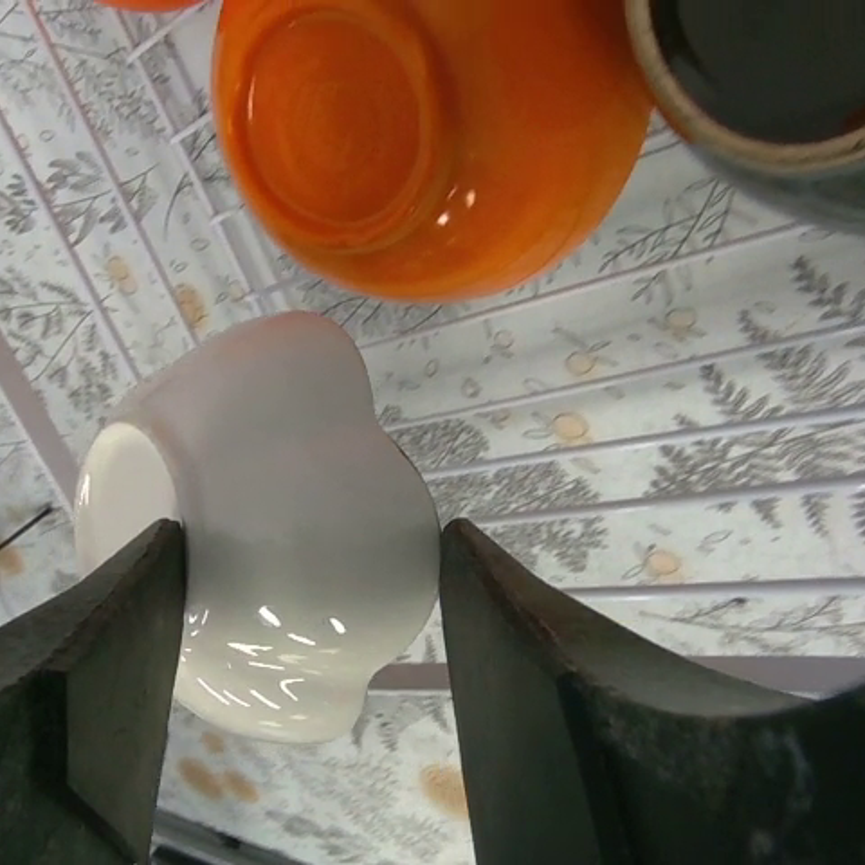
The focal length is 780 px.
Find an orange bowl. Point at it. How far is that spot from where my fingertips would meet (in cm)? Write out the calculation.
Where the fingertips would meet: at (313, 537), depth ≈ 14.9 cm
Orange bowl: at (435, 121), depth ≈ 16.1 cm
Forward = object depth − fingertip depth = 16.1 − 14.9 = 1.2 cm
Right of the fingertips ≈ 2.5 cm
Down from the fingertips ≈ -8.4 cm
Distance = √(forward² + right² + down²) = √(1.2² + 2.5² + (-8.4)²) = 8.8 cm
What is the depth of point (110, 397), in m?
0.389
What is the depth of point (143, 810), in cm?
11.2
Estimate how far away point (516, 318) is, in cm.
25.9
